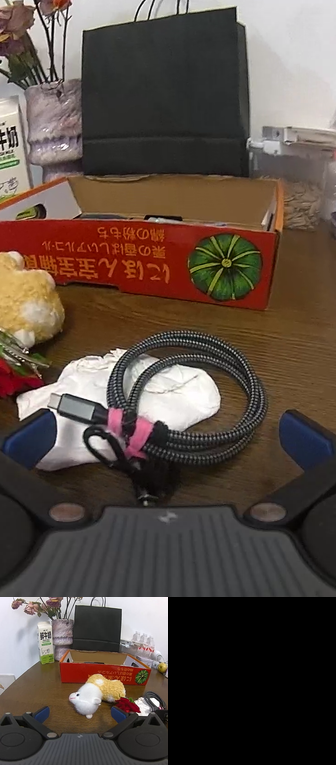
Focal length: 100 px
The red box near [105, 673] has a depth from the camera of 29.6 centimeters.
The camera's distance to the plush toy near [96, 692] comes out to 19.6 centimeters.
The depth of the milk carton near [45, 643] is 43.6 centimeters.
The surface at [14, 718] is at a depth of 7.5 centimeters.
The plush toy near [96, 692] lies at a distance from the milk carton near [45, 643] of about 39.2 centimeters.
